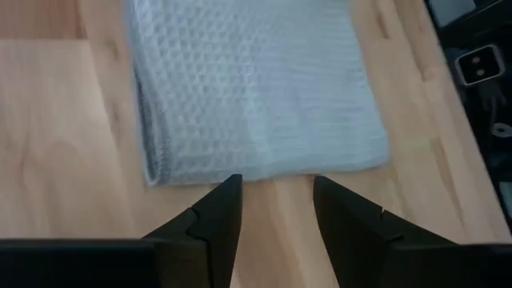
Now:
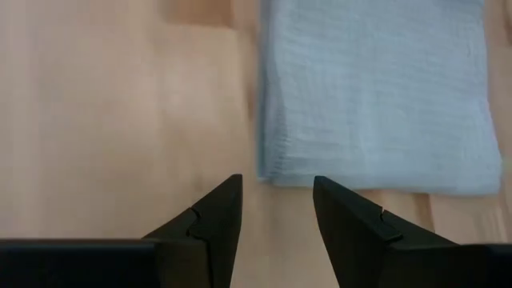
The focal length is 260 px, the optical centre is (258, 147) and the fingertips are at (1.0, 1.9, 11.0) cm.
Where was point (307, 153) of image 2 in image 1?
[198, 153]
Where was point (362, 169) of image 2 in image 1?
[254, 161]
